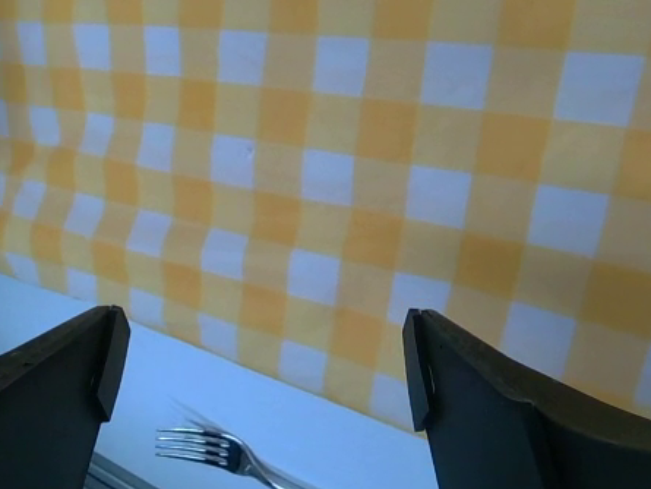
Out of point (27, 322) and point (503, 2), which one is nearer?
point (503, 2)

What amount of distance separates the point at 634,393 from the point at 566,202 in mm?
79

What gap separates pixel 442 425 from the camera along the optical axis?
12.5 centimetres

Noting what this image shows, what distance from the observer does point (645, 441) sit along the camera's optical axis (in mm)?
69

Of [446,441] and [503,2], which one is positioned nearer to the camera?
[446,441]

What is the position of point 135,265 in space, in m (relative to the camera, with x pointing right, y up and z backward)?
(-0.112, -0.012, -0.332)

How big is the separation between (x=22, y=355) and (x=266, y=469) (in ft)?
0.862

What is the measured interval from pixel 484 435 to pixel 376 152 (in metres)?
0.176

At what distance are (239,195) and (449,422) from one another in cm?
19.8

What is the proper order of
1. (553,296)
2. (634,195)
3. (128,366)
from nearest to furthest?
(634,195) < (553,296) < (128,366)

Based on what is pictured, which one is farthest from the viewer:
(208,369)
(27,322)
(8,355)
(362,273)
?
(27,322)

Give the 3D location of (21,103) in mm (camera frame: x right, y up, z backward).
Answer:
(-198, 92, -358)

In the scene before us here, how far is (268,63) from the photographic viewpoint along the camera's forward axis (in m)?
0.271

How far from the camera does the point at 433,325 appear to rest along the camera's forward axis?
13.4 centimetres

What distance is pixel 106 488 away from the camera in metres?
0.425

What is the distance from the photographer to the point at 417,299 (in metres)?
0.264

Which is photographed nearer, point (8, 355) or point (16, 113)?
point (8, 355)

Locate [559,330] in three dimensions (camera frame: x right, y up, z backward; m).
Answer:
(0.095, -0.035, -0.240)

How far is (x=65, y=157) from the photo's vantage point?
1.139ft

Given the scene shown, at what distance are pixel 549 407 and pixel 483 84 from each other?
17.4 centimetres

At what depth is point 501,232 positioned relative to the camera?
0.799ft

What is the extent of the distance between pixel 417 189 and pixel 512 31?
0.072 metres

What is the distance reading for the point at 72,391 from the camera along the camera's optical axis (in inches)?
4.59
